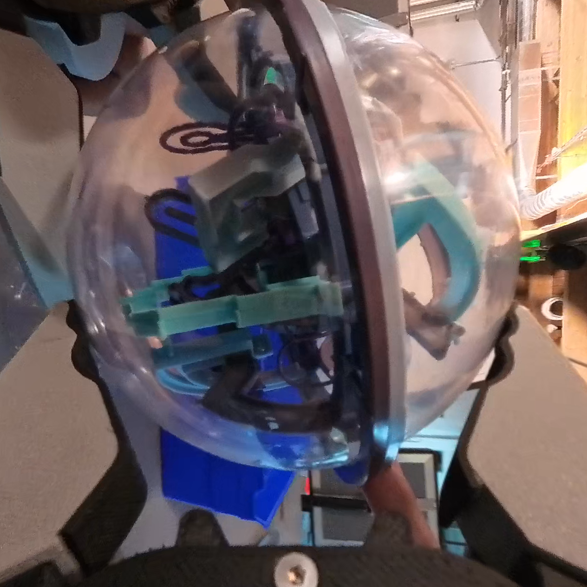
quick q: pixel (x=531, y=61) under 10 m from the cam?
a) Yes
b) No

a

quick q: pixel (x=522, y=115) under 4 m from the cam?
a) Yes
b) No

b

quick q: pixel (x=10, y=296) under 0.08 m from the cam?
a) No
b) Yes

a

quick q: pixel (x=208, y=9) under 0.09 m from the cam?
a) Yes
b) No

b

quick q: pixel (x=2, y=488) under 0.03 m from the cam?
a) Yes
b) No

b

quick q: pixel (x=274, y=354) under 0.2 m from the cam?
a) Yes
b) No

a

